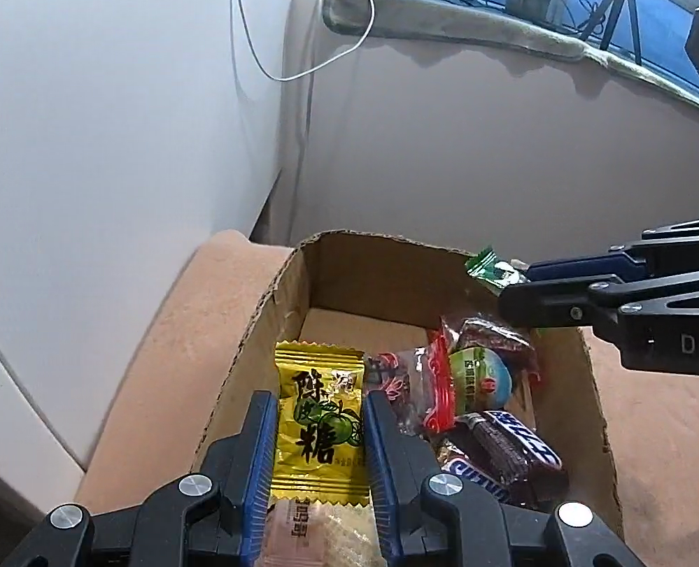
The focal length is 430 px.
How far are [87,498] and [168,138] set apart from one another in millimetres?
234

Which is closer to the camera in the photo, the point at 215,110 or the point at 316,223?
the point at 215,110

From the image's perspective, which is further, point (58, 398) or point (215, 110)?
point (215, 110)

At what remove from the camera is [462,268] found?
0.265 meters

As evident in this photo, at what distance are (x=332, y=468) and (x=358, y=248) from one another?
0.574 feet

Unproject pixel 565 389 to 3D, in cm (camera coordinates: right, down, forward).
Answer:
(12.2, 5.8, 21.6)

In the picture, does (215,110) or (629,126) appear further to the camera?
(629,126)

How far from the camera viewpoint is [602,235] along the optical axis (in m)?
0.768

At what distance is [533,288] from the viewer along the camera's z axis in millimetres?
159

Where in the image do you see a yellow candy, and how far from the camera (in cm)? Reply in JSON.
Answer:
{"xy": [320, 424], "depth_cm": 11.5}

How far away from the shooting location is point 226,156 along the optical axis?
0.411 meters

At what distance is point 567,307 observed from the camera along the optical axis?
5.61 inches

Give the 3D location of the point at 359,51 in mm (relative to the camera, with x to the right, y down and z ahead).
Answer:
(21, -363, 606)

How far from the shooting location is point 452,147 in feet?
2.284

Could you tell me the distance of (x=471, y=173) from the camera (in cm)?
72.2

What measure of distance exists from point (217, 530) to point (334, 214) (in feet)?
2.478

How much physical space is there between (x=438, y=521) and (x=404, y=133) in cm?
68.9

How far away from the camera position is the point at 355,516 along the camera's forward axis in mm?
148
